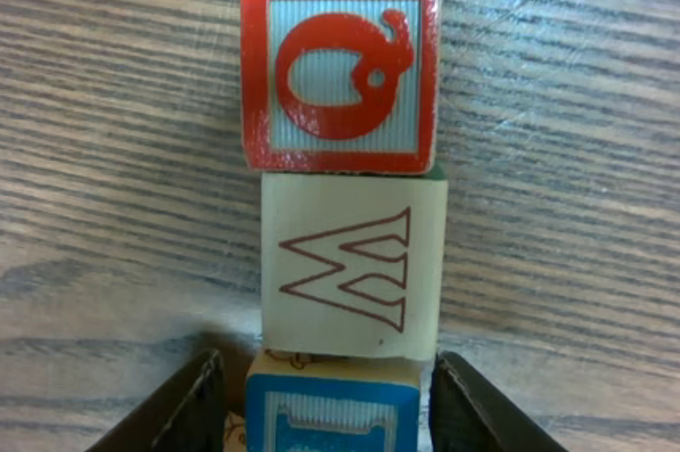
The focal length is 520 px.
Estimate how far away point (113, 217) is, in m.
0.119
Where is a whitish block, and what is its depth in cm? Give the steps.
Location: (352, 226)
Edges: (355, 177), (355, 355)
Span in pixels = 355 - 177 = 178 px
Actual span ≈ 3.0 cm
Depth = focal length · actual span / span in pixels = 520 · 3.0 / 178 = 8.8 cm
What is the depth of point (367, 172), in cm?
8.1
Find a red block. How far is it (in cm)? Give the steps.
Location: (338, 26)
Edges: (242, 72), (435, 72)
Span in pixels = 435 - 242 = 193 px
Actual span ≈ 2.9 cm
Depth = focal length · actual span / span in pixels = 520 · 2.9 / 193 = 7.8 cm
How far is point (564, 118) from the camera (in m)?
0.104
